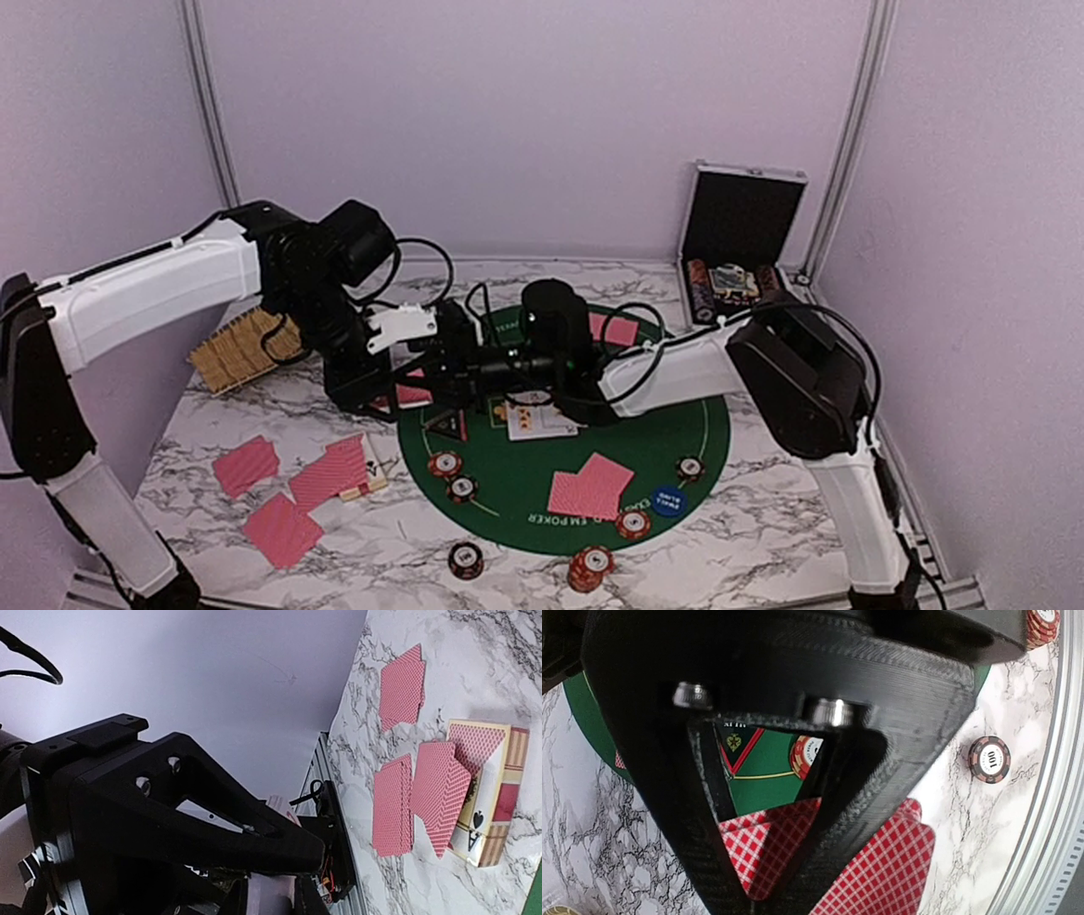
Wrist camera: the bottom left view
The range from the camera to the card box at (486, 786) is 6 inches.
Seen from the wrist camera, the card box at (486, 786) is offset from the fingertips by 5 inches to the right.
